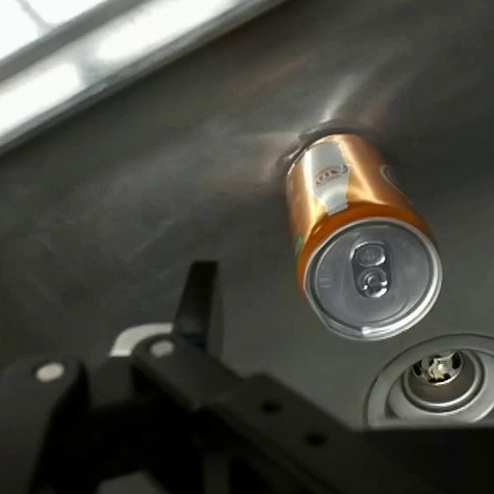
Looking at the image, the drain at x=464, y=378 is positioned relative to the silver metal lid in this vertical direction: down.
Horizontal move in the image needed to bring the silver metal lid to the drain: right.
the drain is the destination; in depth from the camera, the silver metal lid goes farther
